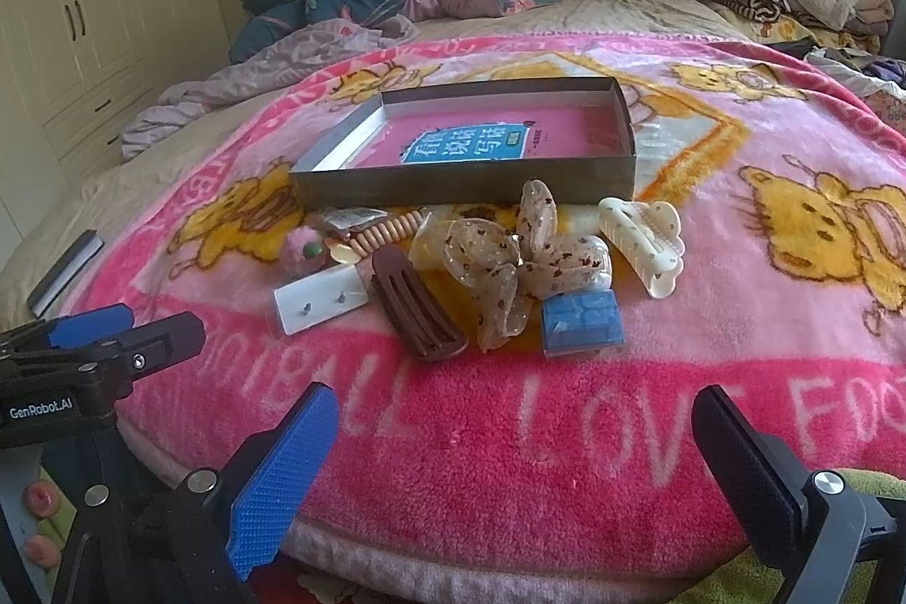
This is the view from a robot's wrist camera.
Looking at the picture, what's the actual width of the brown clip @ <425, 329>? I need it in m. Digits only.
0.032
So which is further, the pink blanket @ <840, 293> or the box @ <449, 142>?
box
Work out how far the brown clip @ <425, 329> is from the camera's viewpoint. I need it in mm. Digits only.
254
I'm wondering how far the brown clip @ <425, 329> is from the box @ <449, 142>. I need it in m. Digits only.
0.250
